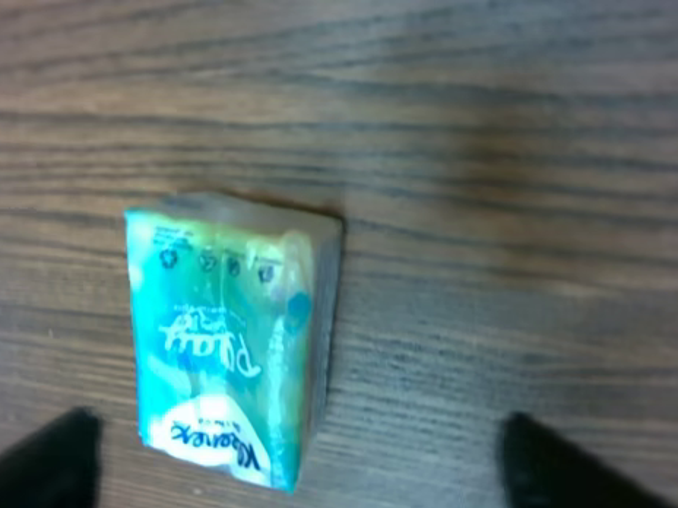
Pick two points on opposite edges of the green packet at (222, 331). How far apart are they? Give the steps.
Real size ≈ 6.9 cm
Edges: (209, 465), (236, 198)
Size in pixels = √((236 − 209)² + (465 − 198)²) = 268 px
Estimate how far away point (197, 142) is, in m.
0.131
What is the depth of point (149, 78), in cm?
12.8
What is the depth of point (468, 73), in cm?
10.8
